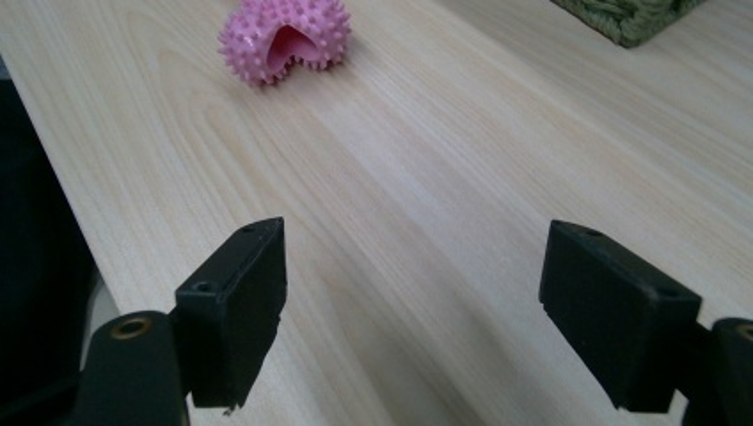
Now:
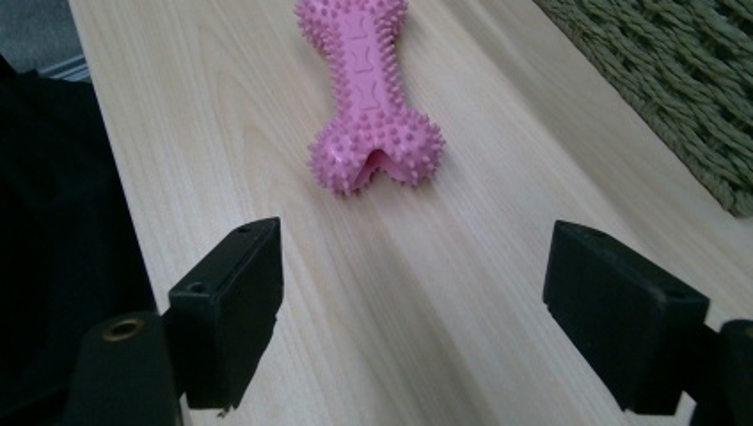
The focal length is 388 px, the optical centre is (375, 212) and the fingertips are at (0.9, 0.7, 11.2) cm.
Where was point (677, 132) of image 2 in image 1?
out of view
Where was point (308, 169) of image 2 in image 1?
[222, 63]
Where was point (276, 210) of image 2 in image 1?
[197, 116]
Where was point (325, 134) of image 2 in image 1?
[232, 19]
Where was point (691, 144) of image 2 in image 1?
out of view
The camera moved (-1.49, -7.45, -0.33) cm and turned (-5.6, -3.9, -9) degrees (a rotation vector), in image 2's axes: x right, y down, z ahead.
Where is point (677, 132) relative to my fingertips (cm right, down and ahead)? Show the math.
Same point in image 1: out of view, so can't triangulate
Estimated depth ≈ 17.1 cm
Right of the camera ≈ 13.5 cm
Down from the camera ≈ -3.6 cm
From the fingertips = (right, down, depth) − fingertips = (13.5, -3.6, 17.1) − (0.9, 0.7, 11.2) = (12.6, -4.3, 5.9) cm
If I closed now, would that point be between the fingertips? no
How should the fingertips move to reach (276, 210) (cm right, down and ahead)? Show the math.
Same point in image 1: (197, 116)
Lens distortion: small
With the camera's turn undone = (197, 116) rotated by (5.6, 3.9, 9) degrees = (243, 53)
Disparity in y = 53 − 210 = -157 px
Pixels from centre = 53 − 212 = -159 px
Depth = (focal length × move down − pixels from centre × move ahead) / disparity = (388 × (-7.45) − (-159) × (-0.33)) / (-157) = (-2890.6 − 52.47) / (-157) = -2943.07 / (-157) = 18.7 cm
Right of the camera = (x − centre x) × depth / focal length = (276 − 375) × 18.7 / 388 = -4.8 cm
Down from the camera = (y − centre y) × depth / focal length = (210 − 212) × 18.7 / 388 = -0.1 cm
From the fingertips = (right, down, depth) − fingertips = (-4.8, -0.1, 18.7) − (0.9, 0.7, 11.2) = (-5.7, -0.8, 7.5) cm
If I closed now, would that point be between the fingertips? no
